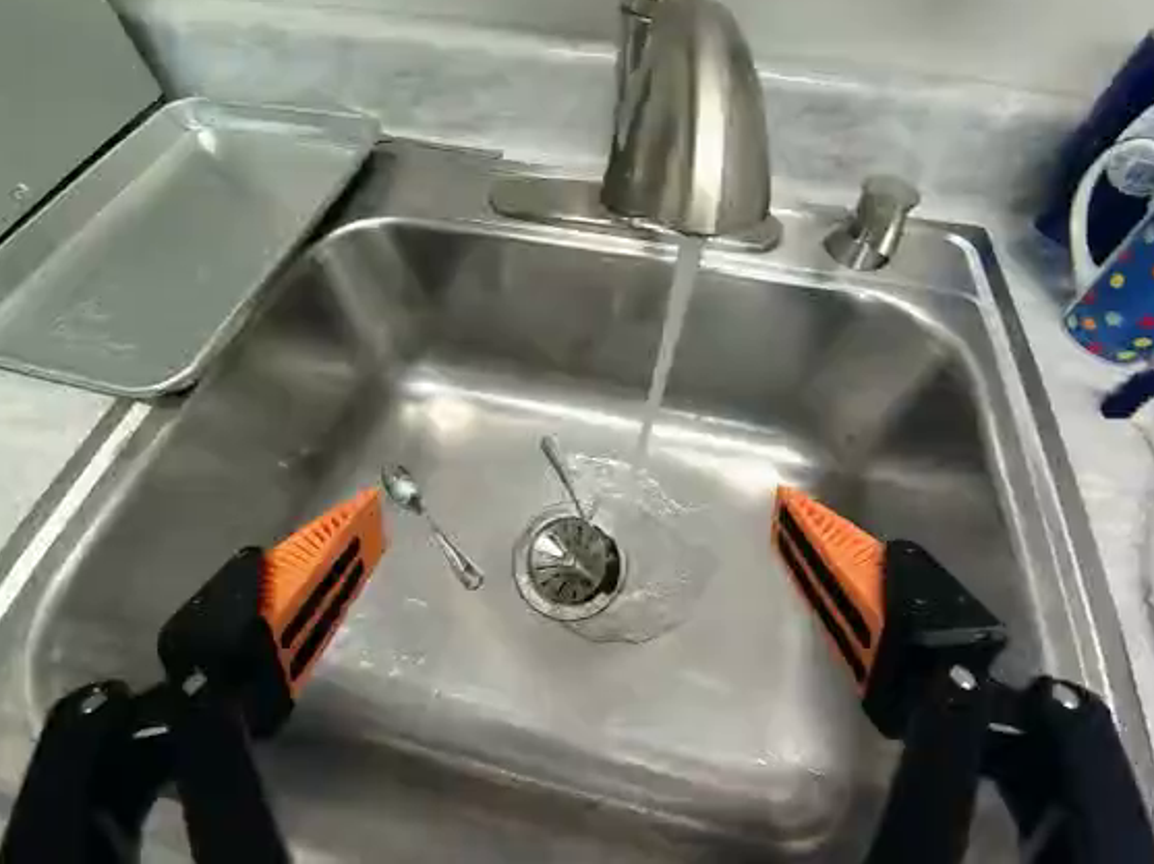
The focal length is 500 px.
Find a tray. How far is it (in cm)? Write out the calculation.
Position in the image: (172, 262)
Edges: (32, 374), (309, 109)
Size in the image = sqrt((309 - 32)**2 + (374 - 109)**2) = 383 px
Physical size ~ 32.2 cm
Distance from the camera = focal length * physical size / size in the image = 500 * 32.2 / 383 = 42.0 cm
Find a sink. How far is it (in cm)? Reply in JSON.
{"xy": [266, 427], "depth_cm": 40.1}
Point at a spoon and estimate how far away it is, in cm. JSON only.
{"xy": [402, 490], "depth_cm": 51.2}
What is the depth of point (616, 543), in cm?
50.1
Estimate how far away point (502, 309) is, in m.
0.49
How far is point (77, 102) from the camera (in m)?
0.41
